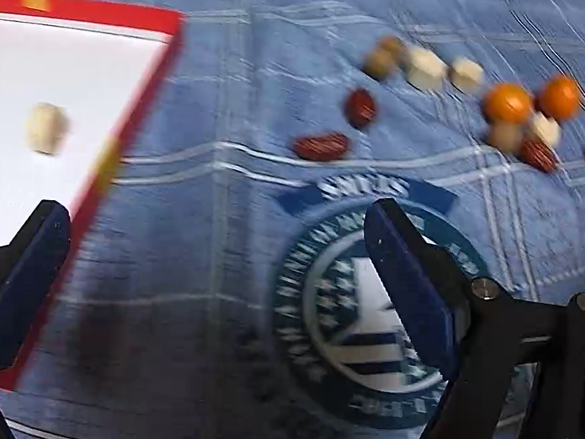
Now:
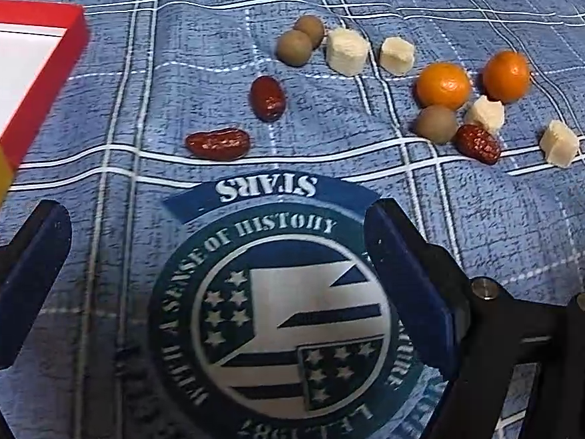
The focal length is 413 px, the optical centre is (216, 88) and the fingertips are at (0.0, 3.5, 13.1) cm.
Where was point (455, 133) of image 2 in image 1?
[520, 146]
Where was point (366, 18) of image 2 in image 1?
[437, 40]
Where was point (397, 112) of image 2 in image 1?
[469, 125]
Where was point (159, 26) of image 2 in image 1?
[253, 36]
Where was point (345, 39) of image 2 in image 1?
[424, 58]
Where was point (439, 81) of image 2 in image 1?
[505, 100]
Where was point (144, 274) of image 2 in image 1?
[260, 262]
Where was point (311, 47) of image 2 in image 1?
[394, 64]
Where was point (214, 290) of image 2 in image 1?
[324, 277]
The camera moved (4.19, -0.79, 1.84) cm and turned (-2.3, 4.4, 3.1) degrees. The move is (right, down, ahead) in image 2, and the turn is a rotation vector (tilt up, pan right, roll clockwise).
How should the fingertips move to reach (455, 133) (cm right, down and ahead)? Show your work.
In image 1: (520, 146)
Lens distortion: too large to triangulate
Depth by eye ≈ 20.8 cm
Right of the camera ≈ 13.8 cm
Down from the camera ≈ 2.6 cm
From the fingertips = (right, down, depth) − fingertips = (13.8, 2.6, 20.8) − (0.0, 3.5, 13.1) = (13.8, -0.9, 7.7) cm
Is that point where the fingertips would close? no
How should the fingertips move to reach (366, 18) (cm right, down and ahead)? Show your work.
In image 1: (437, 40)
Lens distortion: too large to triangulate
Depth by eye ≈ 30.1 cm
Right of the camera ≈ 11.6 cm
Down from the camera ≈ -5.4 cm
From the fingertips = (right, down, depth) − fingertips = (11.6, -5.4, 30.1) − (0.0, 3.5, 13.1) = (11.6, -8.9, 17.0) cm
Is that point where the fingertips would close? no
